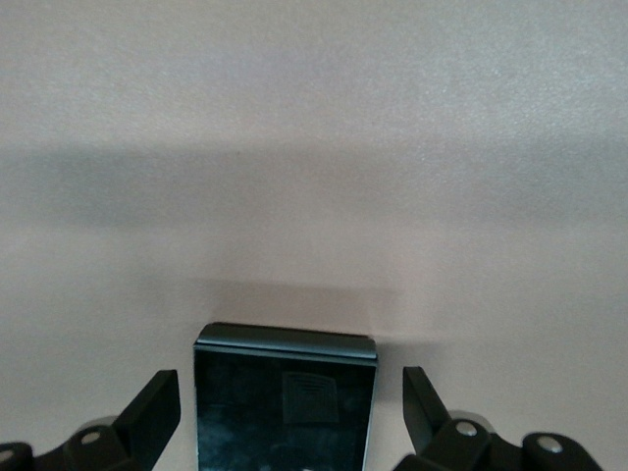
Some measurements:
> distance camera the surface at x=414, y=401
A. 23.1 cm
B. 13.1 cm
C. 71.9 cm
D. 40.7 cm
B. 13.1 cm
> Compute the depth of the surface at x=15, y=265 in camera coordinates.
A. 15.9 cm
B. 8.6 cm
A. 15.9 cm
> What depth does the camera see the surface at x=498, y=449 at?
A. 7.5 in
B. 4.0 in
B. 4.0 in
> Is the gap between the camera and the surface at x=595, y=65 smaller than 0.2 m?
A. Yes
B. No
A. Yes
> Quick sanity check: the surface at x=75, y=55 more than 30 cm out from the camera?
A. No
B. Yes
A. No
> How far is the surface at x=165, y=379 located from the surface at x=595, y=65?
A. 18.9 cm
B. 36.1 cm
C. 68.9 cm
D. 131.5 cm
A. 18.9 cm
